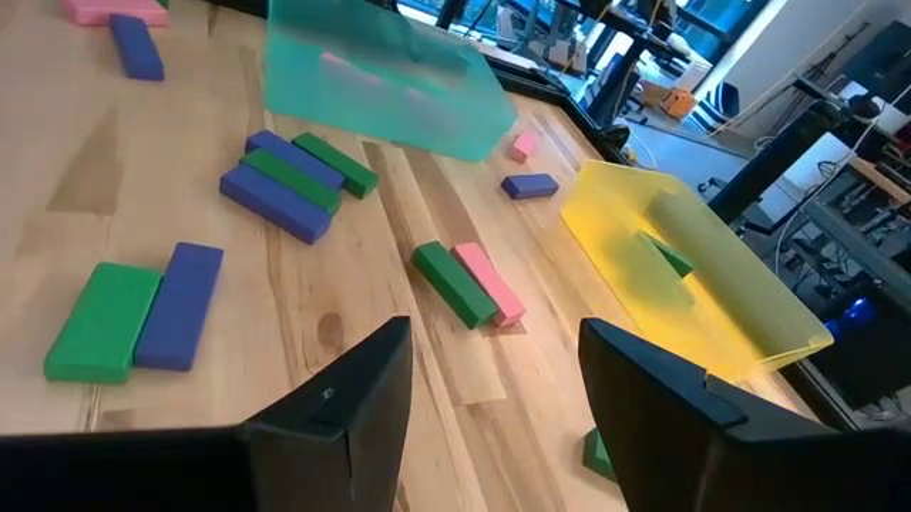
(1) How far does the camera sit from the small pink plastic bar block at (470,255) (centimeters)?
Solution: About 37.5 cm.
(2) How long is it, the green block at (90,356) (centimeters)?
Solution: 6.0 cm end to end.
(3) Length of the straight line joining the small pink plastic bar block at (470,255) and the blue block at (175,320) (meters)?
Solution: approx 0.211 m
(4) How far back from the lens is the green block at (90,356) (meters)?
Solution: The depth is 0.203 m.
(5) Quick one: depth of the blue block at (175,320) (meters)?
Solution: Looks like 0.231 m.
